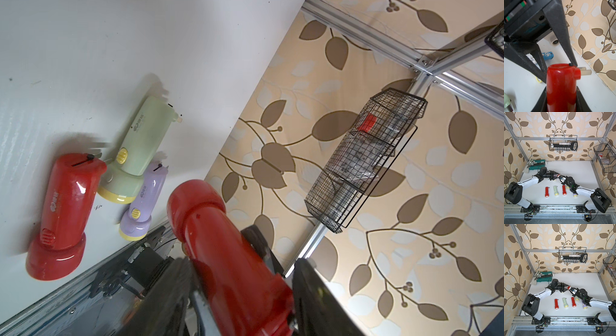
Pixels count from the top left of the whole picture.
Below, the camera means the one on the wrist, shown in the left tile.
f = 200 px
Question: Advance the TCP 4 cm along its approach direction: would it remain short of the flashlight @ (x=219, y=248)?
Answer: no

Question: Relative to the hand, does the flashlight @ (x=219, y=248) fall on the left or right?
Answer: left

